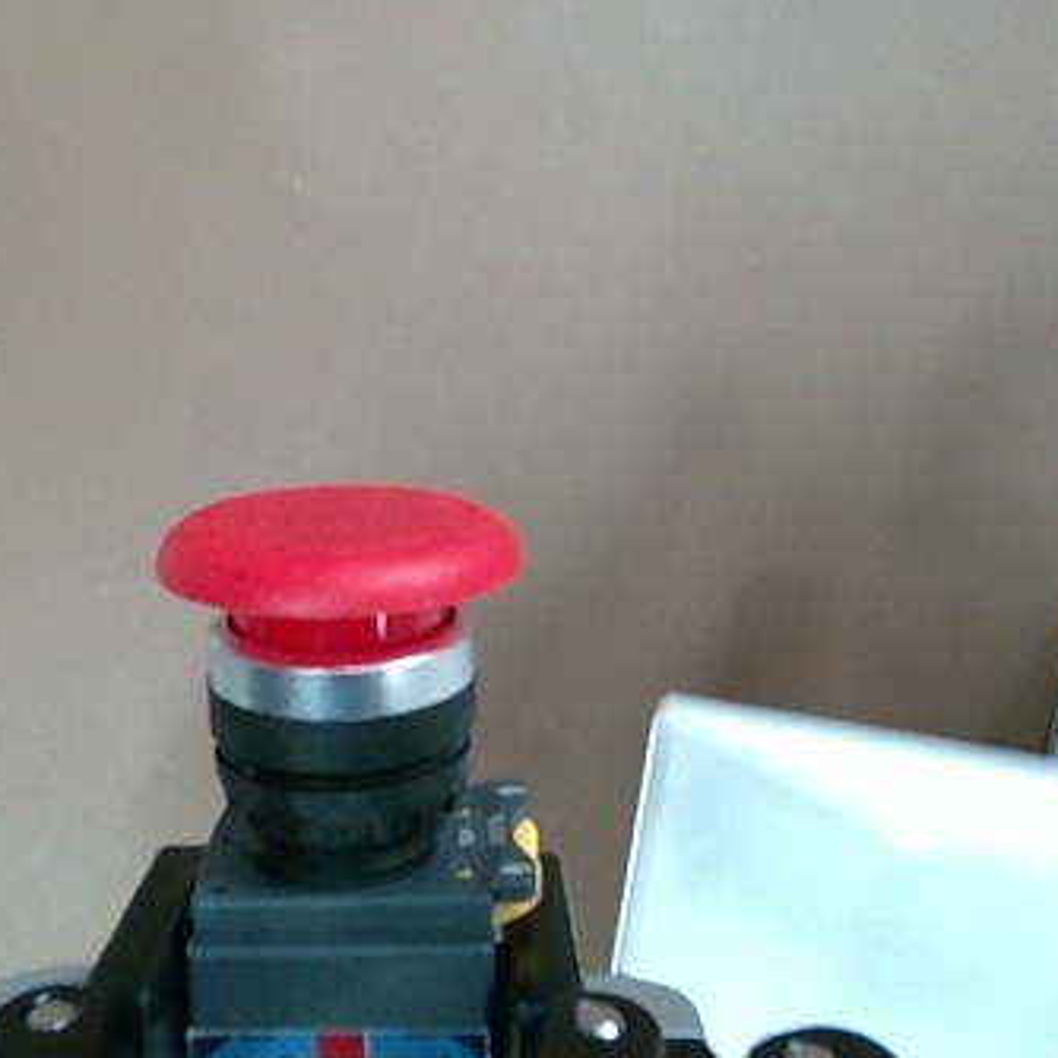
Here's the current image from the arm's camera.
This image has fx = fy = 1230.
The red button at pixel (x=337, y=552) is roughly 3.9 cm across.
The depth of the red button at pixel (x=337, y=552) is 12.9 cm.
